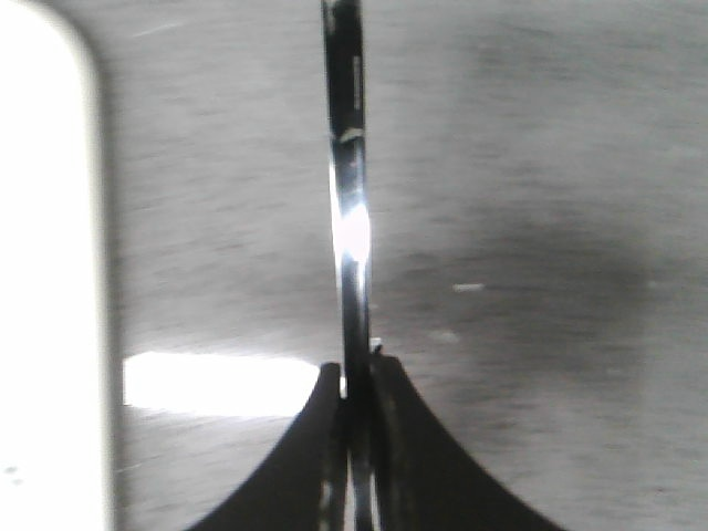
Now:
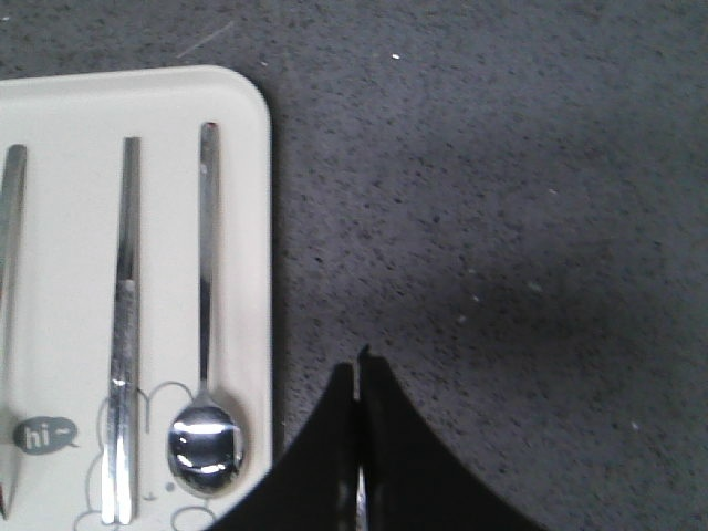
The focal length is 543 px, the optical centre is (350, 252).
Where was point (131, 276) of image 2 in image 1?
out of view
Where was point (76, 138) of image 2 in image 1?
out of view
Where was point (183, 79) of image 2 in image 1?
out of view
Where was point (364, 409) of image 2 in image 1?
on the gripper
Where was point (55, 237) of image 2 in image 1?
out of view
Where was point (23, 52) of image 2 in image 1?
out of view
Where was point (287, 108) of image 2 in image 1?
[130, 66]
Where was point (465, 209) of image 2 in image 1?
hidden
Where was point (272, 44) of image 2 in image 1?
out of view
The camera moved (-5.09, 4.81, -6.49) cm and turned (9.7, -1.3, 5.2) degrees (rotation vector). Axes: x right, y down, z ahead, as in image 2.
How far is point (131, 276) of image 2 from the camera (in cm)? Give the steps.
Match in image 1: out of view, so can't triangulate
Depth ≈ 27.4 cm
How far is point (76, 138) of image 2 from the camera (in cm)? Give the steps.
Match in image 1: out of view, so can't triangulate
Depth ≈ 28.8 cm
